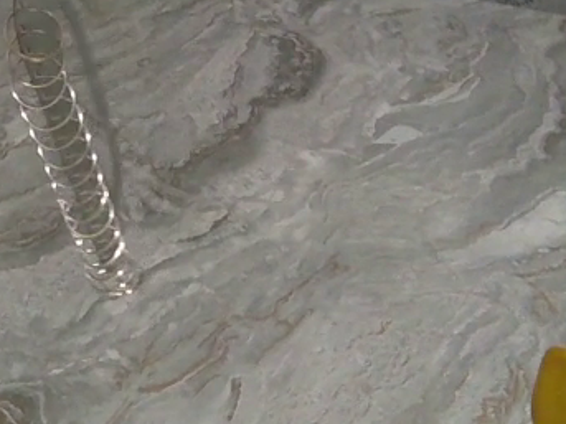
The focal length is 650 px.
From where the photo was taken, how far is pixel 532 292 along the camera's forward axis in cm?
38.8

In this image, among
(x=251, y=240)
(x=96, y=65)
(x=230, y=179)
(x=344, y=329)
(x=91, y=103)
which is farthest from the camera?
(x=96, y=65)

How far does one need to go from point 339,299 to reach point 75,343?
15.1 cm

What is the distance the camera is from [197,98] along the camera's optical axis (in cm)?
52.3

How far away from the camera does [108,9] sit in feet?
2.087

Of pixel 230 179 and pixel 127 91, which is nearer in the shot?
pixel 230 179

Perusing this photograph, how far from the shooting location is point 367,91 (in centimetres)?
52.6

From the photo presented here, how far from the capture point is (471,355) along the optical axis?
0.360 m

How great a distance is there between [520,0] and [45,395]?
611 mm

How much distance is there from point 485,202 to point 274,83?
195mm

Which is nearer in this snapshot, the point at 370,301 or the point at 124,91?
the point at 370,301

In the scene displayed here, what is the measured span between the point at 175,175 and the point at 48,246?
0.333 ft

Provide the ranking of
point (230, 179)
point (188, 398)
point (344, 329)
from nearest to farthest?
1. point (188, 398)
2. point (344, 329)
3. point (230, 179)

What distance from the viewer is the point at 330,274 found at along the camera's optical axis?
396 mm

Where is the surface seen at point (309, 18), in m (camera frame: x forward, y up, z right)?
(0.610, 0.184, 0.025)

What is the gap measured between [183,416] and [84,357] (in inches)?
2.62

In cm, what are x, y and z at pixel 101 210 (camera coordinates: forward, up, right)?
(31.8, 0.1, -9.1)

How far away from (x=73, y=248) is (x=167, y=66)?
8.49 inches

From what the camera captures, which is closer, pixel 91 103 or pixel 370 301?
pixel 370 301

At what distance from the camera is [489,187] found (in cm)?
44.8

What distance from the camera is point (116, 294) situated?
0.384 metres

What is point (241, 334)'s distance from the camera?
36.7cm

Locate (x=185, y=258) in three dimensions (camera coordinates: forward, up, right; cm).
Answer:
(40.5, -2.9, -6.1)
